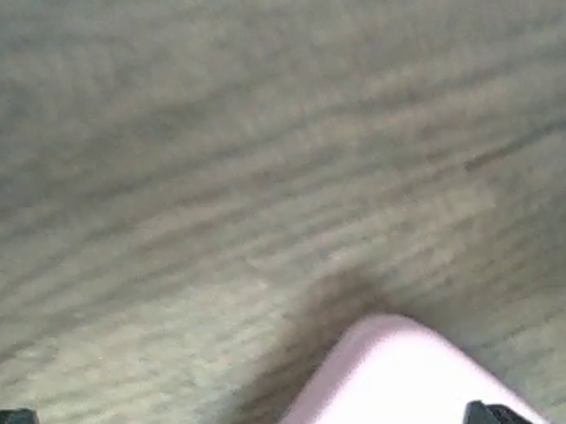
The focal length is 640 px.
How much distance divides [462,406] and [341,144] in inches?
3.32

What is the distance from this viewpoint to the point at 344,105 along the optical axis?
8.00 inches

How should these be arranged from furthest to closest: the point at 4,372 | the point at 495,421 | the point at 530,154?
1. the point at 530,154
2. the point at 4,372
3. the point at 495,421

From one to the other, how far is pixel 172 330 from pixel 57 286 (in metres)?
0.037

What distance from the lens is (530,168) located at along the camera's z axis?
208 millimetres

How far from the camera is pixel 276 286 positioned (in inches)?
7.76

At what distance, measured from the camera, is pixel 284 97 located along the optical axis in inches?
7.93

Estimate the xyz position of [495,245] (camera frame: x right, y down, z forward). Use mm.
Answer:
(66, 11, 205)

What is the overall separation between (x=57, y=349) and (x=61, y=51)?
9.2cm

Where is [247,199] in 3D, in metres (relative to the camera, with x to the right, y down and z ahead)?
(-0.011, -0.004, 0.198)

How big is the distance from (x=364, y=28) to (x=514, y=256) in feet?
0.284

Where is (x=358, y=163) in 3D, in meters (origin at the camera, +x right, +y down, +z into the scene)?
(0.023, -0.015, 0.202)

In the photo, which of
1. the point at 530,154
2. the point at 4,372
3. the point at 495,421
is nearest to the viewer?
the point at 495,421

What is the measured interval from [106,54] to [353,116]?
0.261 feet

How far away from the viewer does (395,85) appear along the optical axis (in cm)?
20.5

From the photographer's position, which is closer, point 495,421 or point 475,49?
point 495,421

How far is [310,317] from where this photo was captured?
197mm

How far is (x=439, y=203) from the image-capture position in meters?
0.204

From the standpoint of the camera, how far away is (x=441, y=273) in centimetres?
20.2

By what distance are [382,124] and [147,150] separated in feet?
0.243

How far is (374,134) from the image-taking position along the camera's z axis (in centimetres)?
20.3

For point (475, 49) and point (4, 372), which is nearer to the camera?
point (4, 372)

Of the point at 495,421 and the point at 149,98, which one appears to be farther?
the point at 149,98
